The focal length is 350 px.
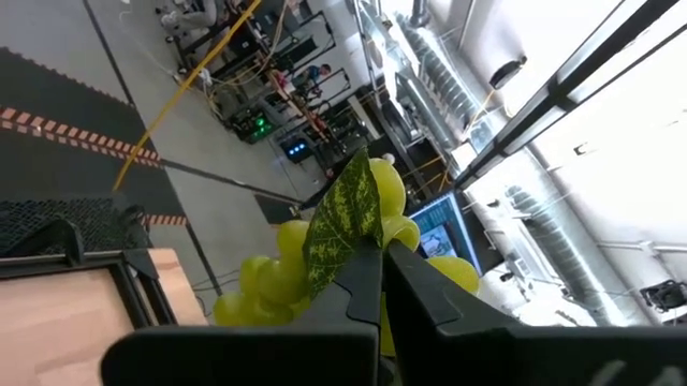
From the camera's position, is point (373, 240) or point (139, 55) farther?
point (139, 55)

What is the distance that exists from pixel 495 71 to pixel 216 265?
3.213 meters

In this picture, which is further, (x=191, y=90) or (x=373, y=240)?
(x=191, y=90)

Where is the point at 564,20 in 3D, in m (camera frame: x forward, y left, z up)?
(2.660, -1.684, 1.358)

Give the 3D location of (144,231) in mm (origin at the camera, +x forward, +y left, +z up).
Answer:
(1079, 631, -109)

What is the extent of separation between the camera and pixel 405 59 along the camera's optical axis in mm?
5038

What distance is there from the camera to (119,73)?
267.3 centimetres

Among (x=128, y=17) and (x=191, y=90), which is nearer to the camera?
(x=128, y=17)

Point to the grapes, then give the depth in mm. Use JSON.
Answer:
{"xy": [281, 281], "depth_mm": 136}

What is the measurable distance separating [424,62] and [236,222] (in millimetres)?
3279

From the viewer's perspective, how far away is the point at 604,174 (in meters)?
3.119

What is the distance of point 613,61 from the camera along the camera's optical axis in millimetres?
1331

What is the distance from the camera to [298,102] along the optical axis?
16.777 ft

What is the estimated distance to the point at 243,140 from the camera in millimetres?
4629

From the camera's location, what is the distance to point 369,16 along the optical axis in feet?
16.422

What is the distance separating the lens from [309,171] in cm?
613.7

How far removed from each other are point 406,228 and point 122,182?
2319 millimetres

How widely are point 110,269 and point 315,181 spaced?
570.8 centimetres
